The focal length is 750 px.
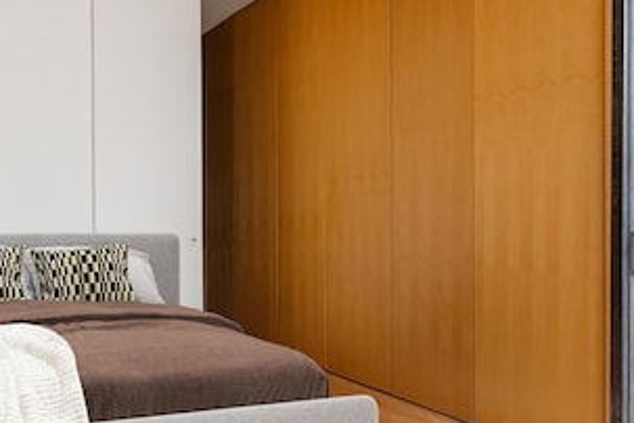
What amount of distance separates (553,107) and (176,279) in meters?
2.57

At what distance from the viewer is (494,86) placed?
3.63 m

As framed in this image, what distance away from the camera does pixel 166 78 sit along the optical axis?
4900mm

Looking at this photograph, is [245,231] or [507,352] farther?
[245,231]

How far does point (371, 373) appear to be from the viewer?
14.7 feet

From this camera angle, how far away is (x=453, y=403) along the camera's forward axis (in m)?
3.87

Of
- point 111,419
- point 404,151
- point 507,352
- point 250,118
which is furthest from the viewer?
point 250,118

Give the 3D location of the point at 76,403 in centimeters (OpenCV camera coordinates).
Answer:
(-69, 55, 208)

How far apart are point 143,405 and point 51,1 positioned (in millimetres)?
3167

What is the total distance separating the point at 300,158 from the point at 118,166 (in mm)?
1279

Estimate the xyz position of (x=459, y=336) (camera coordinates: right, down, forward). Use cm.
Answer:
(69, 62, 384)

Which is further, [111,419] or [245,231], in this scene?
[245,231]

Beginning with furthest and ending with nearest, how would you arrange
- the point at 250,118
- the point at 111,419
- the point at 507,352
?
1. the point at 250,118
2. the point at 507,352
3. the point at 111,419

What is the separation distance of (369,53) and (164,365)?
2701mm

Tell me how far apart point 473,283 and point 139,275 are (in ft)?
5.87

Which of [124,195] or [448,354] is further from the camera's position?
[124,195]

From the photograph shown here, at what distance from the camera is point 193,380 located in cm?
235

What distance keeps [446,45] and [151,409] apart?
8.17 ft

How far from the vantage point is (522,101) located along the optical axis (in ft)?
11.5

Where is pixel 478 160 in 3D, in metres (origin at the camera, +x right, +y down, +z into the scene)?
(0.75, -0.24, 3.72)

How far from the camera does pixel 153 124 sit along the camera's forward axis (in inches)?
191

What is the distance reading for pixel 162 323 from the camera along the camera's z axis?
10.2ft

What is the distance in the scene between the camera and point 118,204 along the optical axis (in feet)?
15.5
